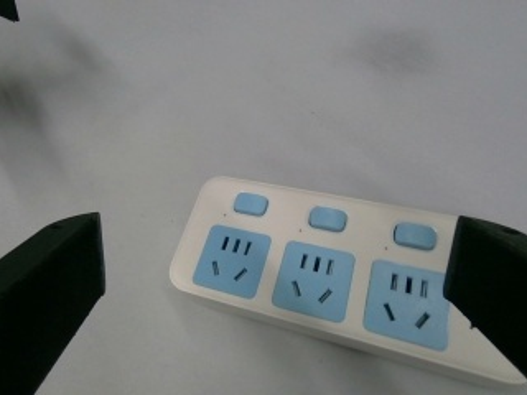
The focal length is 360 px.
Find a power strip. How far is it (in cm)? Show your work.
Location: (325, 264)
Opposite edges: (342, 342), (382, 205)
Size in the image = √((382 − 342)² + (342 − 205)²) = 143 px
Physical size ≈ 7.1 cm
Depth = focal length × physical size / size in the image = 360 × 7.1 / 143 = 17.9 cm
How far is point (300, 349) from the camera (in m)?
0.185
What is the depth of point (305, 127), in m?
0.253
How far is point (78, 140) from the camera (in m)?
0.295
